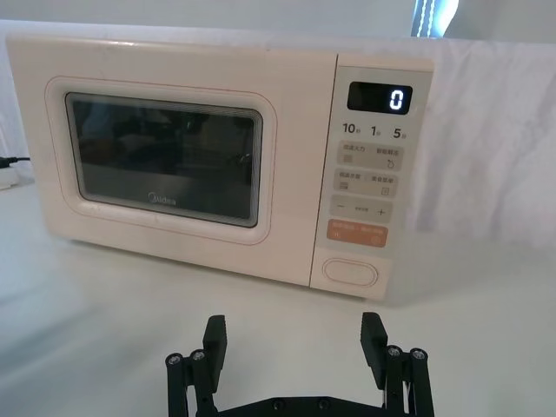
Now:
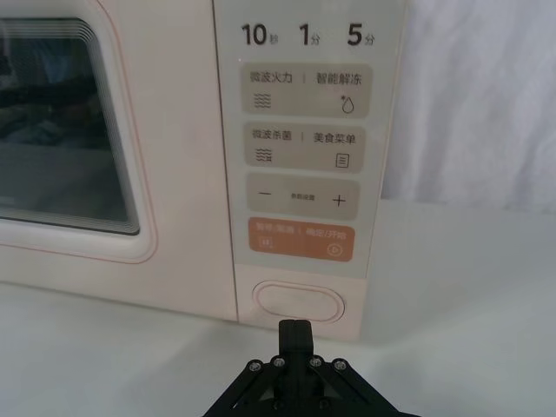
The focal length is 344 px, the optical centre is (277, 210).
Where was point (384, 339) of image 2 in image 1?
[397, 304]
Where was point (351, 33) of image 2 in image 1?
[395, 132]
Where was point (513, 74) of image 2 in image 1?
[487, 145]
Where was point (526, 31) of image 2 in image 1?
[494, 118]
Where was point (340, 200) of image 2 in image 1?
[381, 212]
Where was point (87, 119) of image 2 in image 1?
[243, 158]
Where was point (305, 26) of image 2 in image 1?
[374, 127]
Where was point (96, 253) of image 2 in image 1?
[226, 237]
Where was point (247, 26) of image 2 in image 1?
[345, 124]
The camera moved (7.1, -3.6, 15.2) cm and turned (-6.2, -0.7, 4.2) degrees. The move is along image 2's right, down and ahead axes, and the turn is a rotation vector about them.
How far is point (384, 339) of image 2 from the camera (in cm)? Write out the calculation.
Same point in image 1: (397, 304)
Lens distortion: small
Corrected for the turn = (397, 304) rotated by (6.2, 0.7, -4.2) degrees = (404, 256)
Disparity in y = 256 - 339 = -83 px
Pixels from centre = 256 - 210 = 46 px
Depth = (focal length · move down - pixels from centre · move ahead) / disparity = (344 · (-3.6) - 46 · 15.2) / (-83) = (-1238.4 - 699.2) / (-83) = -1937.6 / (-83) = 23.3 cm
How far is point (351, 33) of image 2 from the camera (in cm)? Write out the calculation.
Same point in image 1: (395, 132)
Lens distortion: small
Corrected for the turn = (395, 132) rotated by (6.2, 0.7, -4.2) degrees = (396, 82)
Disparity in y = 82 - 33 = 49 px
Pixels from centre = 82 - 210 = -128 px
Depth = (focal length · move down - pixels from centre · move ahead) / disparity = (344 · (-3.6) - (-128) · 15.2) / 49 = (-1238.4 - (-1945.6)) / 49 = 707.2 / 49 = 14.4 cm
